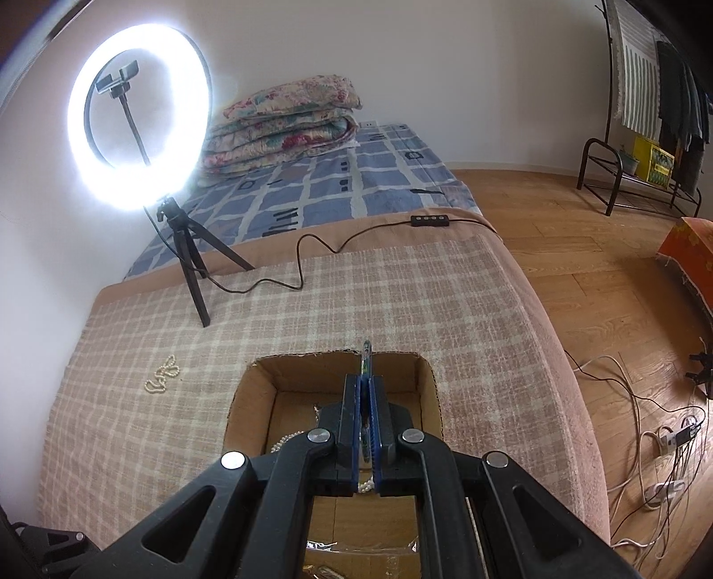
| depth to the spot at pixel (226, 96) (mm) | 1016 |
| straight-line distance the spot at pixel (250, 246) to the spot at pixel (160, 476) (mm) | 435 |
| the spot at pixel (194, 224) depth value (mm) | 351 |
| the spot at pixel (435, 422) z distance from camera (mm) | 193 |
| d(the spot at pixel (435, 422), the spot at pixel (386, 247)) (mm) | 302 |
